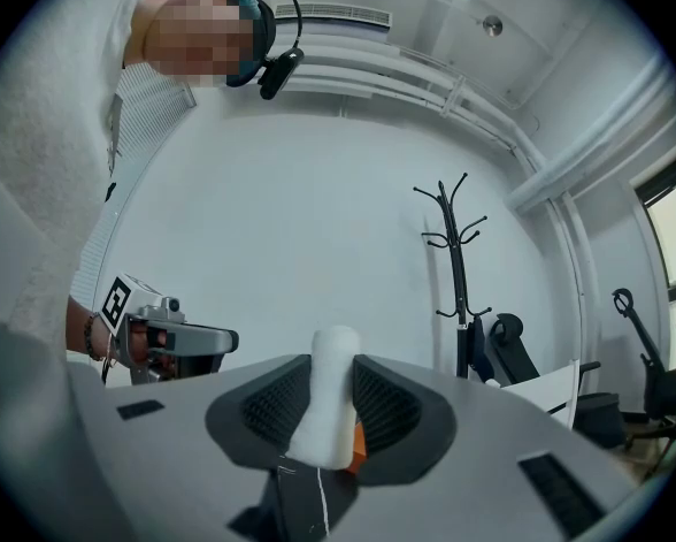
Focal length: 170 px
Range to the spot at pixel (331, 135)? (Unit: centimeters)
I'd say 112.7 centimeters.
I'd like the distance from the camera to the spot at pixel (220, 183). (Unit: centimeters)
It's 90.5 centimeters away.
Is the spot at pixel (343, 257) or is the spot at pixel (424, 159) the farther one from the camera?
I'd go with the spot at pixel (424, 159).
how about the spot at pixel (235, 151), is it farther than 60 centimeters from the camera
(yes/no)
yes
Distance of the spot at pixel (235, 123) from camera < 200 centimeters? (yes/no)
yes
